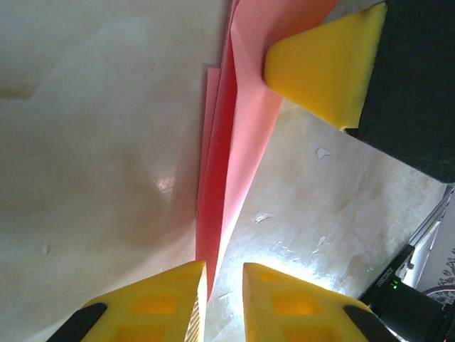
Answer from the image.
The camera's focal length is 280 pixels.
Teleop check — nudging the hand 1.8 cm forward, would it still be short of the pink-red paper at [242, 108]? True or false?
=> true
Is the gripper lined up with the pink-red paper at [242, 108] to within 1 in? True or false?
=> false
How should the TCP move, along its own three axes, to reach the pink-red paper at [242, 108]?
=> 0.6 cm right, 4.9 cm up, 3.1 cm forward
